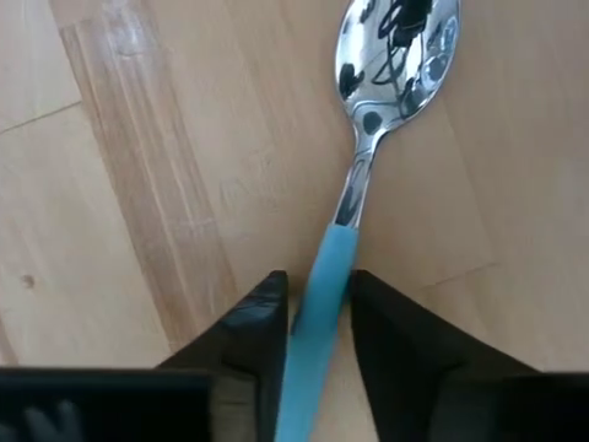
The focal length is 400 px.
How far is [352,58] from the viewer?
0.102m

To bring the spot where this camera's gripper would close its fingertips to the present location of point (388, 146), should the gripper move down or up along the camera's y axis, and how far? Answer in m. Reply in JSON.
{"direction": "up", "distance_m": 0.040}

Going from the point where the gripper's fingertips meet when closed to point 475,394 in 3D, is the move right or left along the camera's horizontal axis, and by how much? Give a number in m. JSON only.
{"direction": "right", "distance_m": 0.017}

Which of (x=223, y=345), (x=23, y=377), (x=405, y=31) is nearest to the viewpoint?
(x=23, y=377)

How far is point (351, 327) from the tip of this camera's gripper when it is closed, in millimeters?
12

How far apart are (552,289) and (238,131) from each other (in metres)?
0.093

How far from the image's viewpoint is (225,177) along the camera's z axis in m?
0.106

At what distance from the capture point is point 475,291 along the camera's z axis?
10.6cm

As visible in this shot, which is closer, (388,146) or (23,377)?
(23,377)

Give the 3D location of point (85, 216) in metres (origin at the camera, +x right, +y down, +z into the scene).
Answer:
(-0.057, -0.001, 0.106)

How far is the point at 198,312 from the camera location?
10.7 cm

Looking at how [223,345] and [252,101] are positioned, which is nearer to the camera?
[223,345]

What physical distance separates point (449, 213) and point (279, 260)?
47 mm

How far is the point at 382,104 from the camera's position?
10.3 cm

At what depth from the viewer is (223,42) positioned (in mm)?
105

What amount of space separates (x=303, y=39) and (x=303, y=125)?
0.074ft

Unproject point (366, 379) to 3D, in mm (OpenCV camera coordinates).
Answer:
(17, 39, 97)

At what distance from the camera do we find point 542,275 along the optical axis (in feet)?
0.348

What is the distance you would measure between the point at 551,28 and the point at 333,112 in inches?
2.38

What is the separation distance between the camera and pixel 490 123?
0.345 feet

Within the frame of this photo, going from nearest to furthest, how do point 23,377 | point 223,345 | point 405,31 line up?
point 23,377 → point 223,345 → point 405,31

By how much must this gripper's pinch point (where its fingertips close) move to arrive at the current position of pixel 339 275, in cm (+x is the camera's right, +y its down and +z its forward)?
(0.5, -0.6, -0.7)

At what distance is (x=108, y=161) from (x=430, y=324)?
8.9 centimetres

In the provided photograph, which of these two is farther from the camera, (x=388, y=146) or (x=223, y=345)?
(x=388, y=146)

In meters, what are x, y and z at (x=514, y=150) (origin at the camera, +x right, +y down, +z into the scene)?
(0.058, -0.018, 0.105)

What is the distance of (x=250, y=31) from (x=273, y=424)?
0.095 meters

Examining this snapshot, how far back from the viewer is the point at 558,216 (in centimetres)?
10.6
